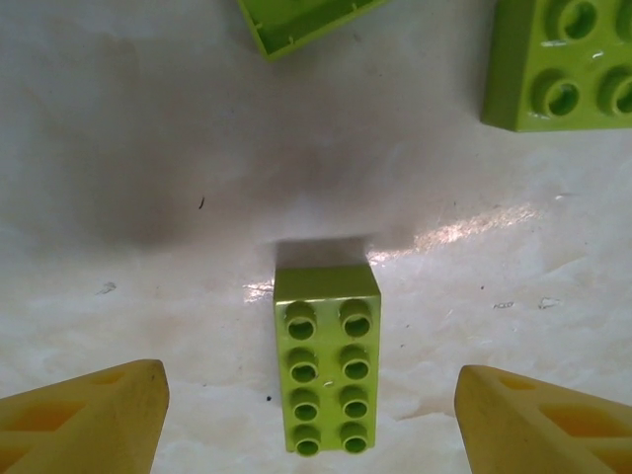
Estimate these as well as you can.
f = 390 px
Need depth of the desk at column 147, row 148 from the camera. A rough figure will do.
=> It's 11cm away.
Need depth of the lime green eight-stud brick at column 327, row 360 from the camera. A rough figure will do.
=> It's 12cm away.
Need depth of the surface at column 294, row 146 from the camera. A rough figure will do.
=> It's 11cm away.
